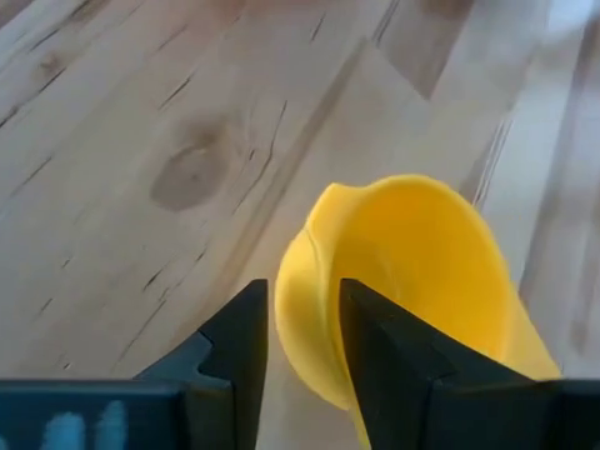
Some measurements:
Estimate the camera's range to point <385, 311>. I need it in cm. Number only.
8.5
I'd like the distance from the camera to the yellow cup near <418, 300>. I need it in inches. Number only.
5.6
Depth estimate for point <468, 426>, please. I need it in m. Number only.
0.052
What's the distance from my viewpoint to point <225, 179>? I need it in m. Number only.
0.133
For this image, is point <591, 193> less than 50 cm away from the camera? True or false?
true
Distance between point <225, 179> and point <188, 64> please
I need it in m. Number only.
0.041
